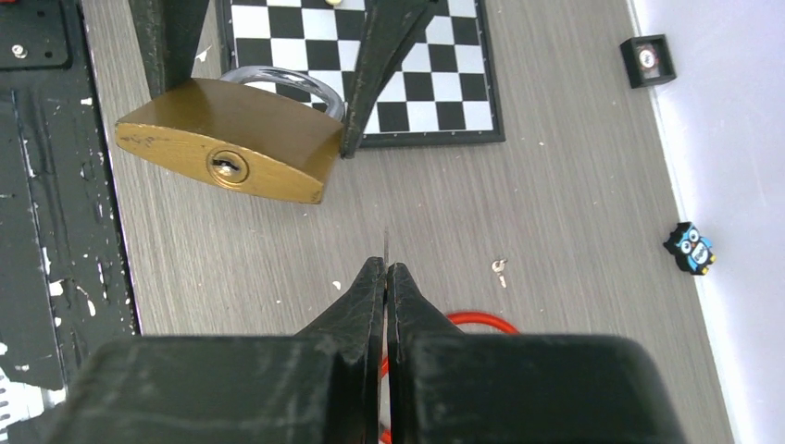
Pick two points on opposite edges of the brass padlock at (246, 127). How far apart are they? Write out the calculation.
Real size: about 6.7 cm
Endpoints: (144, 105), (338, 147)
Size in the image = sqrt((338 - 144)^2 + (147 - 105)^2) = 198 px
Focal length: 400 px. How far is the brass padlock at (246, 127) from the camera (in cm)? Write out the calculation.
Depth = focal length * real size / size in the image = 400 * 6.7 / 198 = 13.5 cm
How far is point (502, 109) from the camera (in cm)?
51.5
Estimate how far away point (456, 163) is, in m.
0.489
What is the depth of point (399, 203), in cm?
46.3
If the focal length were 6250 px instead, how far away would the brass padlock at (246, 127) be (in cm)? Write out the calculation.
Depth = focal length * real size / size in the image = 6250 * 6.7 / 198 = 211.5 cm
